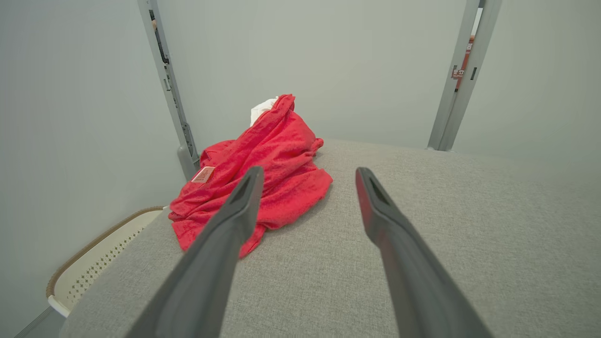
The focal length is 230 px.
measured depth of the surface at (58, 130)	43.7 centimetres
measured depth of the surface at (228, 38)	76.3 centimetres
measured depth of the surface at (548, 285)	21.7 centimetres
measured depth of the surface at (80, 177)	48.8 centimetres
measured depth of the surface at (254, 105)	86.2 centimetres
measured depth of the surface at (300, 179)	30.5 centimetres
